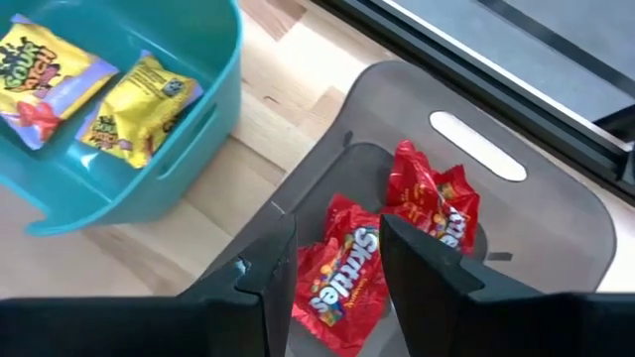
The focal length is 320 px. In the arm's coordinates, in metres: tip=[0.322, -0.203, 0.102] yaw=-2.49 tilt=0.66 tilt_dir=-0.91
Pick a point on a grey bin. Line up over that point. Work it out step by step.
Grey bin: pixel (556, 213)
Going straight down, the gripper lands at: (333, 251)
Offset right in the picture ≈ 0.118 m
Offset up in the picture ≈ 0.018 m
Picture right, in the arm's axes = (cos(yaw), sin(yaw)) = (cos(-2.49), sin(-2.49)) = (-0.795, -0.606)
Picture up, in the arm's axes = (-sin(yaw), cos(yaw)) = (0.606, -0.795)
Move = offset right × picture right + offset up × picture up = 0.118 × (-0.795, -0.606) + 0.018 × (0.606, -0.795) = (-0.083, -0.086) m
Target = tip + move = (0.322, -0.203) + (-0.083, -0.086) = (0.239, -0.289) m
Distance to move = √((-0.083)² + (-0.086)²) = 0.120 m
Lined up before moving (within 0.02 m)? 0.120 ≥ 0.02, so no
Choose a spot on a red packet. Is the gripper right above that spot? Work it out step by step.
Red packet: pixel (342, 272)
Going straight down, the gripper lands at: (333, 251)
Offset right in the picture ≈ 0.005 m
Offset up in the picture ≈ -0.013 m
Picture right, in the arm's axes = (cos(yaw), sin(yaw)) = (cos(-2.49), sin(-2.49)) = (-0.795, -0.606)
Picture up, in the arm's axes = (-sin(yaw), cos(yaw)) = (0.606, -0.795)
Move = offset right × picture right + offset up × picture up = 0.005 × (-0.795, -0.606) + (-0.013) × (0.606, -0.795) = (-0.012, 0.007) m
Target = tip + move = (0.322, -0.203) + (-0.012, 0.007) = (0.310, -0.196) m
Distance to move = √((-0.012)² + 0.007²) = 0.014 m
Lined up (within 0.02 m)? 0.014 < 0.02, so yes
